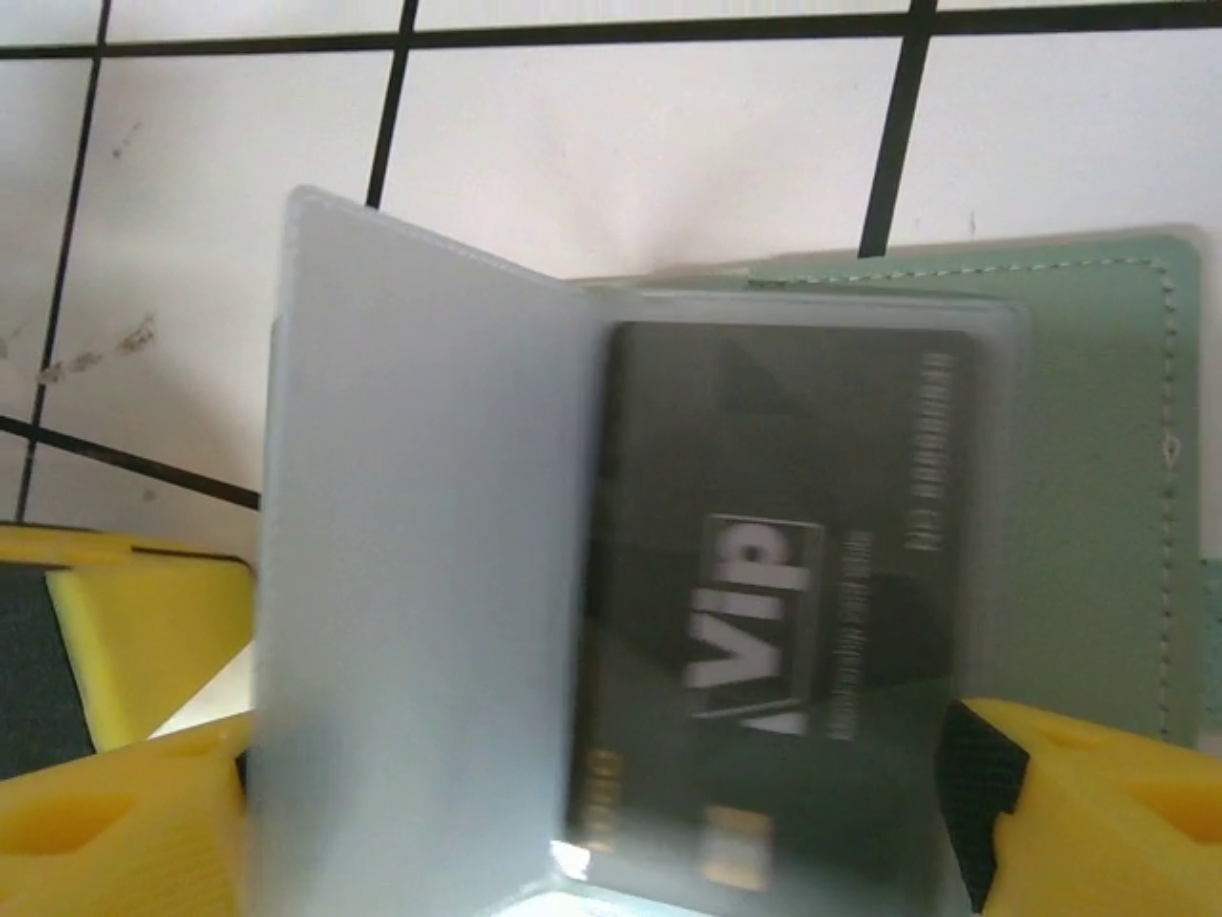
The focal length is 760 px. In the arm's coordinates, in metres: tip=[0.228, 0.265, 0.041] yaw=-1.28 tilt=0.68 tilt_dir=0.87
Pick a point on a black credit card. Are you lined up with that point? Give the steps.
Black credit card: pixel (783, 612)
Where the gripper would land if it went straight down: (684, 708)
Error right in the picture: about 0.015 m
Error up in the picture: about 0.015 m
Picture right, in the arm's axes = (cos(yaw), sin(yaw)) = (cos(-1.28), sin(-1.28)) = (0.287, -0.958)
Picture up, in the arm's axes = (-sin(yaw), cos(yaw)) = (0.958, 0.287)
Move = error right * picture right + error up * picture up = 0.015 * (0.287, -0.958) + 0.015 * (0.958, 0.287) = (0.019, -0.010) m
Goal = tip + move = (0.228, 0.265) + (0.019, -0.010) = (0.247, 0.255) m
Length of the move = sqrt(0.019^2 + (-0.010)^2) = 0.021 m
Lined up (within 0.02 m)? 0.021 >= 0.02, so no
